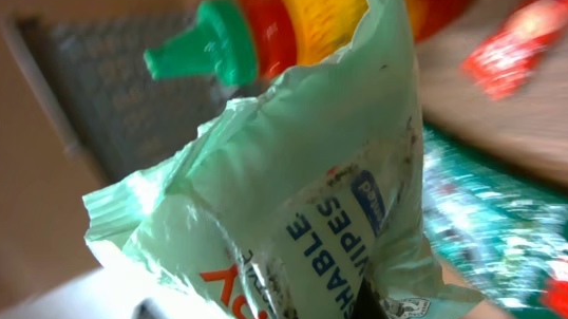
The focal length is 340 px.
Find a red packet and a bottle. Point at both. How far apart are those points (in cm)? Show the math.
Red packet: at (500, 63), depth: about 19.6 cm
Bottle: at (266, 30), depth: about 15.1 cm
Gap in the image plane: about 12.7 cm
Depth gap = 19.6 - 15.1 = 4.5 cm
Straight-line distance = sqrt(gap in the image plane^2 + depth gap^2) = sqrt(12.7^2 + 4.5^2) = 13.5 cm
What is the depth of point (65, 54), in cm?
41.9
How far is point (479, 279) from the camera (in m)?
0.282
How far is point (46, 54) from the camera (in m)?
0.405
